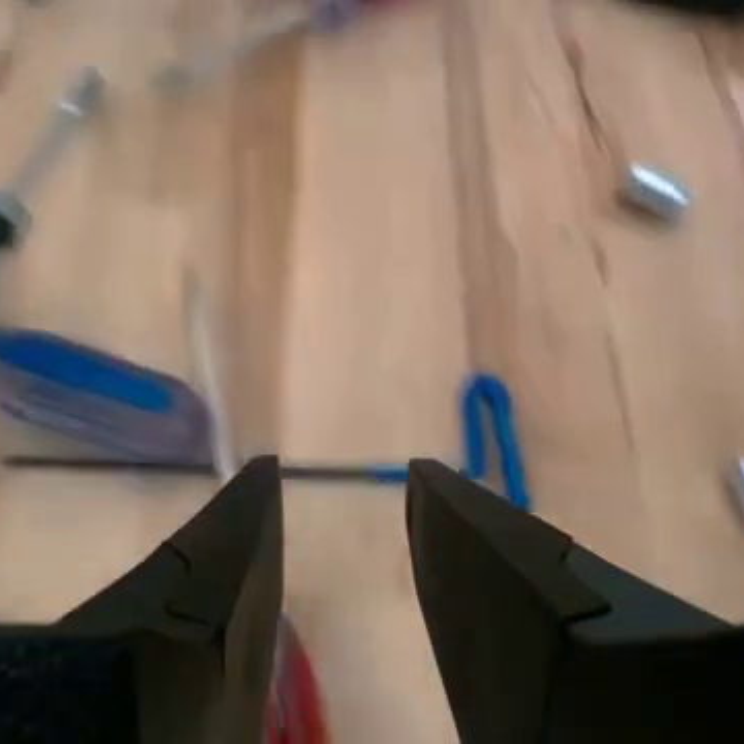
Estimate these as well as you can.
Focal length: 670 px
Getting the red-handled screwdriver at column 288, row 693 to the blue T-handle key at column 503, row 426 means moving it which way on screen, right or left?
right

Hey, in this wrist-cam shot, is the red-handled screwdriver at column 288, row 693 down or up from the blue T-handle key at column 503, row 426?
down

Is a 20 centimeters forward movement of the gripper going to overshoot the blue T-handle key at column 503, row 426 with the fingertips? Answer yes or no.
yes

